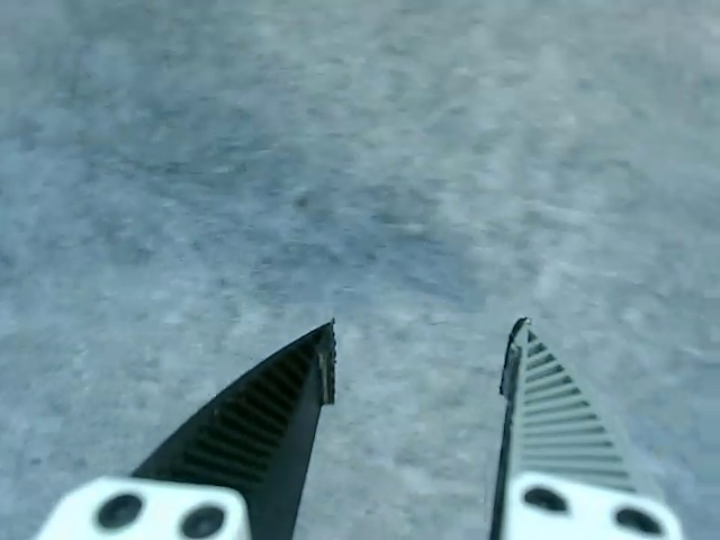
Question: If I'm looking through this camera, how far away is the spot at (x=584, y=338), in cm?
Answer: 13.7 centimeters

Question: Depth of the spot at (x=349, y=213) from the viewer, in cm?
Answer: 13.8 centimeters

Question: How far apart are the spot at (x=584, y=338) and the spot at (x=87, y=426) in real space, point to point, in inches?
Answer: 5.6 inches

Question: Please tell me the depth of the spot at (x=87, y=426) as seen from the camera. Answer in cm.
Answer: 14.6 centimeters

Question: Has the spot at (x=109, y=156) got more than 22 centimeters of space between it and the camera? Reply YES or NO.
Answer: NO

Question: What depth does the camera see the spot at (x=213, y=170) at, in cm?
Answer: 14.0 centimeters

